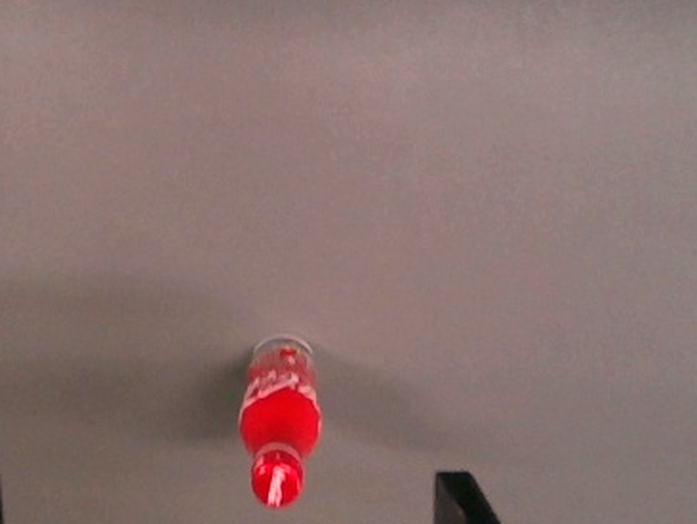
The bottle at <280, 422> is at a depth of 43.5 cm.
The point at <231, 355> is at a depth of 56.7 cm.
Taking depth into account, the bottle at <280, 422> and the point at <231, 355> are 14.4 cm apart.
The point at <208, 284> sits 55.6 cm from the camera.
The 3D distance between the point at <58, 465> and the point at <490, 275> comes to 37.4 cm.
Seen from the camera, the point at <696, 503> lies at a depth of 61.7 cm.
